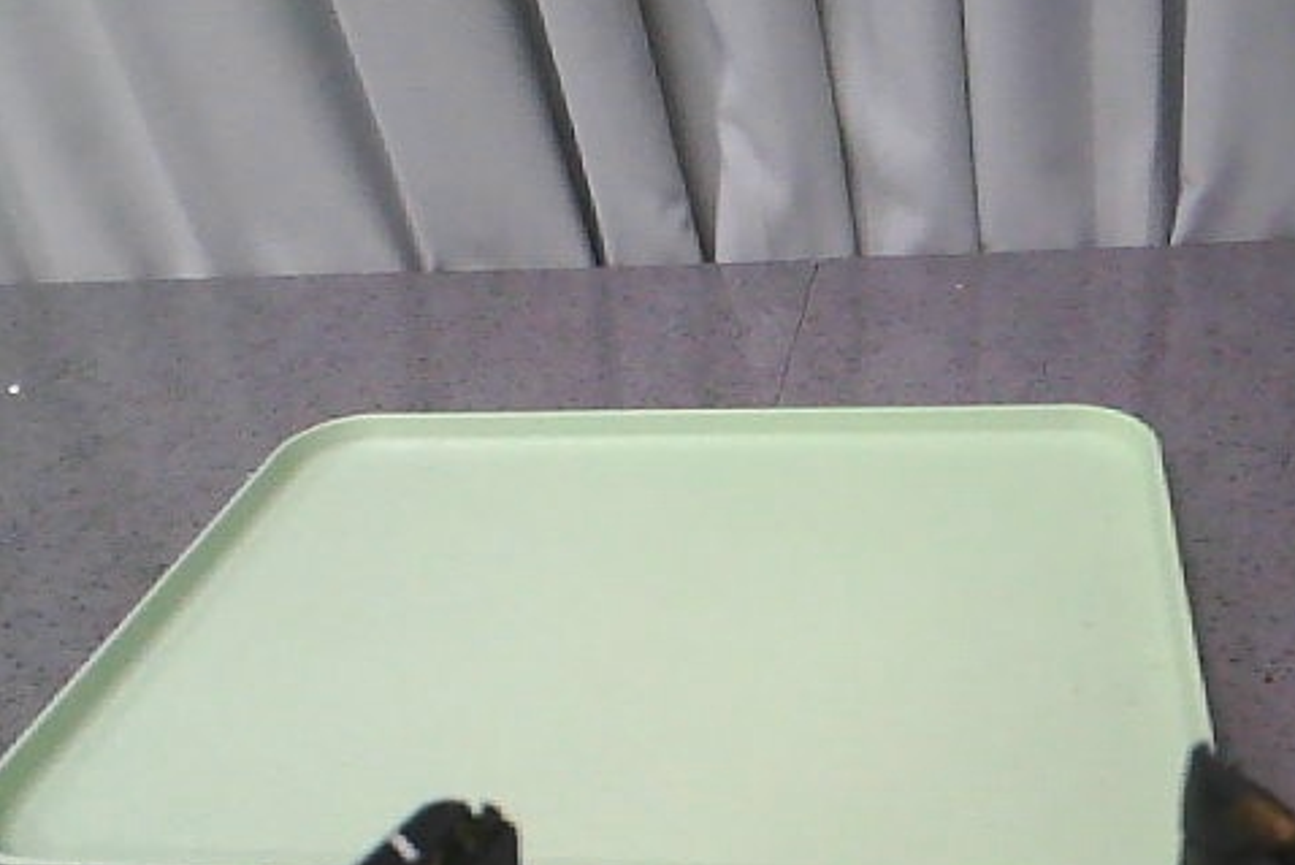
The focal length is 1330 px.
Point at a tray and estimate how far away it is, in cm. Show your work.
Location: (778, 654)
Opposite edges: (88, 661), (1196, 661)
Size in pixels = 1196 - 88 = 1108 px
Physical size: about 38.0 cm
Distance from the camera = focal length * physical size / size in pixels = 1330 * 38.0 / 1108 = 45.6 cm
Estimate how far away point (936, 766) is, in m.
0.41
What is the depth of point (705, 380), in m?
0.64
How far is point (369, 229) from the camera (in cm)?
78.6
